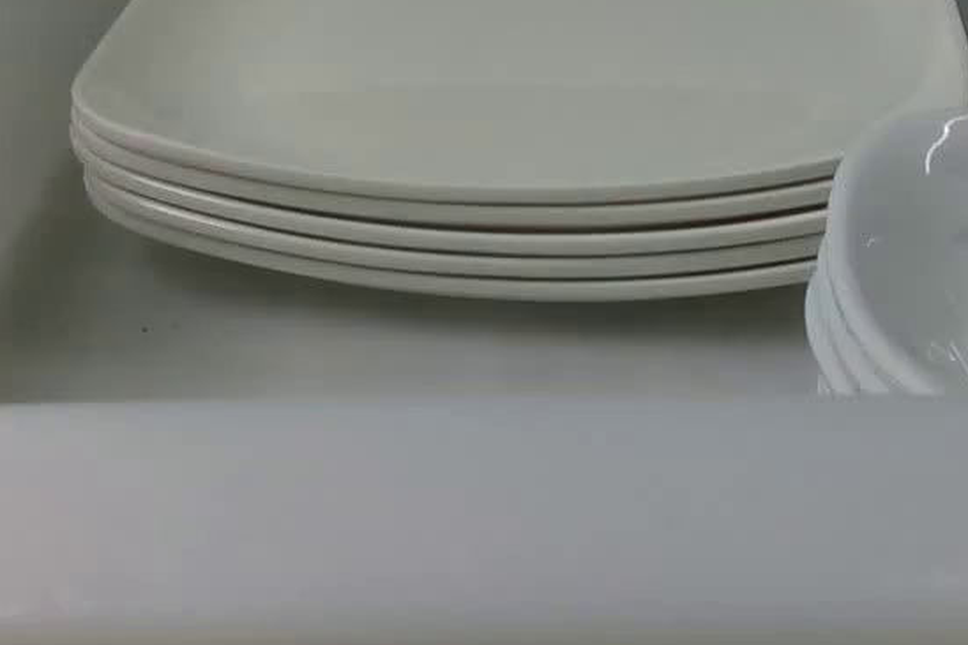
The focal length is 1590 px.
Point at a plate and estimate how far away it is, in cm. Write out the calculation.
Position in the image: (555, 27)
Edges: (123, 17), (960, 23)
Size in the image = √((960 − 123)² + (23 − 17)²) = 837 px
True size ≈ 23.6 cm
Distance = focal length × true size ÷ size in the image = 1590 × 23.6 ÷ 837 = 44.8 cm
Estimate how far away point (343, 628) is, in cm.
14.3
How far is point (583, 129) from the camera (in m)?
0.428
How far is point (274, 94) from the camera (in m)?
0.445
